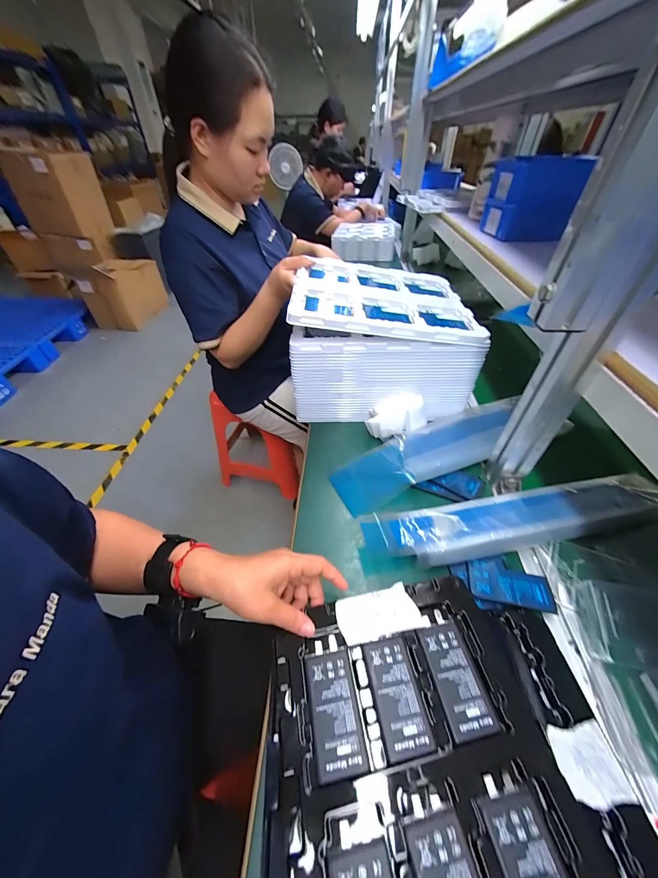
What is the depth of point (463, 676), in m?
0.283
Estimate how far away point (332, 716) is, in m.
0.265
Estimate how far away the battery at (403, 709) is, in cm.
27.6
